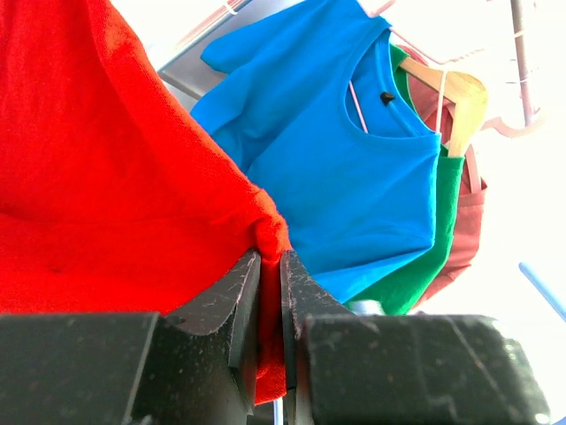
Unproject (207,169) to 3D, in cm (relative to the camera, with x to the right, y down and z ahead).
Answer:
(-3.2, -2.0, 14.1)

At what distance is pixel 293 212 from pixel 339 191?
0.09m

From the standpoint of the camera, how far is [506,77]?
48.6 centimetres

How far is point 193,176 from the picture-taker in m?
0.14

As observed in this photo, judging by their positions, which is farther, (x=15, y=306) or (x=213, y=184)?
(x=15, y=306)

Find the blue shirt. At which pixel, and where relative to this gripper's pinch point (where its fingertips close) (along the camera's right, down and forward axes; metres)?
(336, 195), offset (0.075, -0.046, 0.321)

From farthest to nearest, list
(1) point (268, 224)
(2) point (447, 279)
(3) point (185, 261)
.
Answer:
(2) point (447, 279) → (3) point (185, 261) → (1) point (268, 224)

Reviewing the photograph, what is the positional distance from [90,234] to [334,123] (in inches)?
14.60

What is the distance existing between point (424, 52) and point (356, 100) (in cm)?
10.0

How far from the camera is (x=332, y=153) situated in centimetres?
47.8

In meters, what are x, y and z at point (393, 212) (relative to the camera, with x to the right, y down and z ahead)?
(0.131, -0.007, 0.422)

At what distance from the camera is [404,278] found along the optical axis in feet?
1.68

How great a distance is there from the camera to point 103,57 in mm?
144

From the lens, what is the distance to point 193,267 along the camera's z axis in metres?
0.16

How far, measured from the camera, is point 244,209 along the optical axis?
138 mm

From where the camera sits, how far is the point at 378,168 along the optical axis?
0.44 metres

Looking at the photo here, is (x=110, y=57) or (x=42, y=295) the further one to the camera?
(x=42, y=295)

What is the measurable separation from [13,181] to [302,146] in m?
0.38
